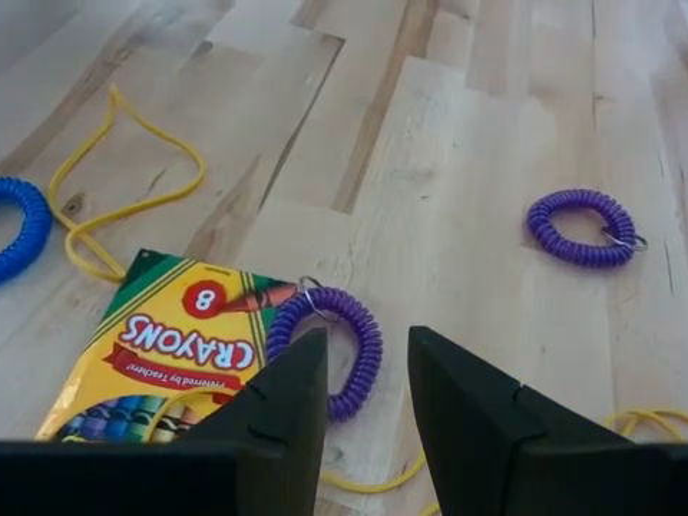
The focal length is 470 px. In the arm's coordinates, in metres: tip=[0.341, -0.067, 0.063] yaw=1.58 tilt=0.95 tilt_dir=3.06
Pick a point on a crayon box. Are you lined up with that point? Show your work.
Crayon box: pixel (175, 351)
Spot straight below the gripper: (330, 431)
Gap right in the picture ≈ -0.060 m
Gap up in the picture ≈ 0.025 m
Picture right, in the arm's axes = (cos(yaw), sin(yaw)) = (cos(1.58), sin(1.58)) = (-0.009, 1.000)
Picture up, in the arm's axes = (-sin(yaw), cos(yaw)) = (-1.000, -0.009)
Move = gap right × picture right + gap up × picture up = -0.060 × (-0.009, 1.000) + 0.025 × (-1.000, -0.009) = (-0.024, -0.060) m
Target = tip + move = (0.341, -0.067) + (-0.024, -0.060) = (0.317, -0.127) m
Length of the move = √((-0.024)² + (-0.060)²) = 0.065 m
Lined up (within 0.02 m)? 0.065 ≥ 0.02, so no
